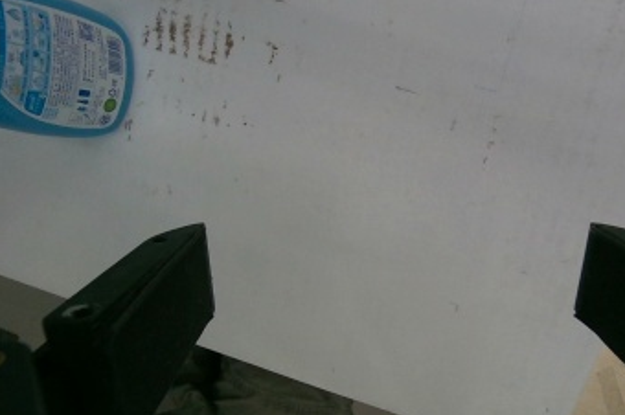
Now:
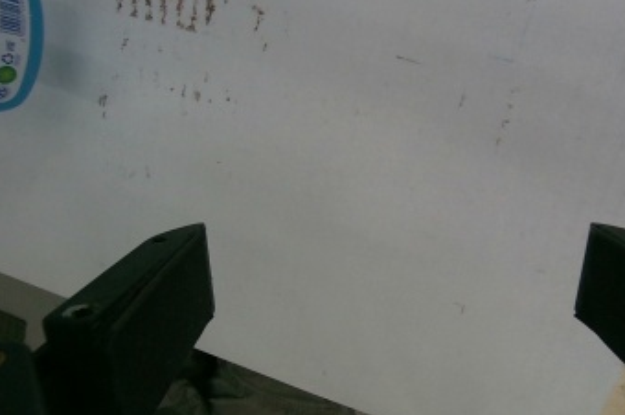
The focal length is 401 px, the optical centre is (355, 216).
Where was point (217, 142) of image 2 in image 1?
[235, 162]
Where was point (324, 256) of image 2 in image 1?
[332, 263]
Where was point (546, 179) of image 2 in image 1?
[527, 192]
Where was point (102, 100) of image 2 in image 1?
[127, 124]
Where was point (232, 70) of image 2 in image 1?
[249, 98]
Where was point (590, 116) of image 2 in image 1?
[563, 138]
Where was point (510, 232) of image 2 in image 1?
[496, 239]
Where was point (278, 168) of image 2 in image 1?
[290, 184]
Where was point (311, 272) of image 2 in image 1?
[320, 278]
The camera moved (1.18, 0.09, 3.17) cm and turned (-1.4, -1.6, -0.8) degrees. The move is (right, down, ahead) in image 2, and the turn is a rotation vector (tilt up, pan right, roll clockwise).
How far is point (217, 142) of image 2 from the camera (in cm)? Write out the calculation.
Match in image 1: (235, 162)
Lens distortion: small
Corrected for the turn = (235, 162) rotated by (1.4, 1.6, 0.8) degrees = (248, 151)
Shift in x = 248 - 217 = 31 px
Pixels from centre = 248 - 355 = -107 px
Depth = (focal length * move right - pixels from centre * move ahead) / shift = (401 * 1.18 - (-107) * 3.17) / 31 = (473.18 - (-339.19)) / 31 = 812.37 / 31 = 26.2 cm
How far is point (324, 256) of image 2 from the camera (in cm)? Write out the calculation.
Match in image 1: (332, 263)
Lens distortion: small
Corrected for the turn = (332, 263) rotated by (1.4, 1.6, 0.8) degrees = (343, 253)
Shift in x = 343 - 324 = 19 px
Pixels from centre = 343 - 355 = -12 px
Depth = (focal length * move right - pixels from centre * move ahead) / shift = (401 * 1.18 - (-12) * 3.17) / 19 = (473.18 - (-38.04)) / 19 = 511.22 / 19 = 26.9 cm
